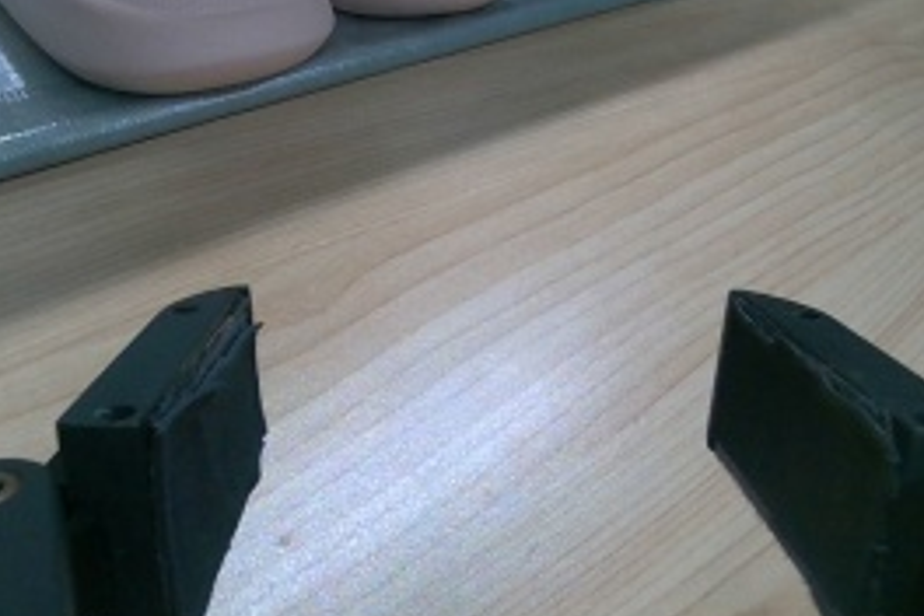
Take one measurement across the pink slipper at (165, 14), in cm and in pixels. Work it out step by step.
Real span: about 9.2 cm
Edge pixels: (8, 14), (330, 14)
Span in pixels = 330 - 8 = 322 px
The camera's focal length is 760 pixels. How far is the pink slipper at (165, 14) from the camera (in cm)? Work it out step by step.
Distance = focal length * real span / span in pixels = 760 * 9.2 / 322 = 21.7 cm
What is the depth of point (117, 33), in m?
0.199
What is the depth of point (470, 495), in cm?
17.8
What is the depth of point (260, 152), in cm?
22.7
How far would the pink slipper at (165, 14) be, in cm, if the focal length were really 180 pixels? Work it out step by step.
Distance = focal length * real span / span in pixels = 180 * 9.2 / 322 = 5.1 cm
